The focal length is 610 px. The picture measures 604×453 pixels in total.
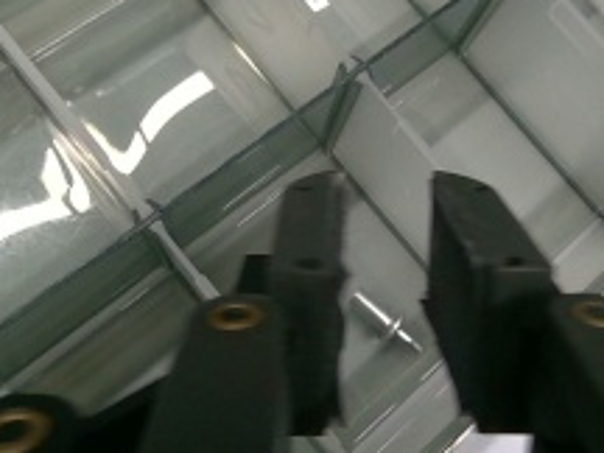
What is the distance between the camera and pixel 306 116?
4.65 inches

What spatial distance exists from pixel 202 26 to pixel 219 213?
0.053m

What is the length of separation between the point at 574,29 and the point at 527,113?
0.033m

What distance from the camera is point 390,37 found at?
6.58 inches

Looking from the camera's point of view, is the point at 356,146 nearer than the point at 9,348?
No

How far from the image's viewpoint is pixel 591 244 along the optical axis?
0.159 metres

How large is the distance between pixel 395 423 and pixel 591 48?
0.317ft

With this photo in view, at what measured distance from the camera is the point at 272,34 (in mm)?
140

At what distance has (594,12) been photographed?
17.5 cm

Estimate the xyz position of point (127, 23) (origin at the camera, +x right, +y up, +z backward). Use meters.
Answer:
(-0.044, 0.052, -0.158)

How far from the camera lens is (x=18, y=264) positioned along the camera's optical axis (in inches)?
5.64

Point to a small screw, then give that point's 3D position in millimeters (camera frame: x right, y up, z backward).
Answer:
(381, 320), at (20, -23, -148)

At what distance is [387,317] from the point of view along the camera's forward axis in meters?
0.148

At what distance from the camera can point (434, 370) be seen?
0.147m

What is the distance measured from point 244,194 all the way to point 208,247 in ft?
0.051

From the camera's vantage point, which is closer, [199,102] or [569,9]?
[569,9]

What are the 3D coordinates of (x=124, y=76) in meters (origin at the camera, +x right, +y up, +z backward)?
(-0.044, 0.037, -0.155)

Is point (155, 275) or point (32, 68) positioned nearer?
point (32, 68)
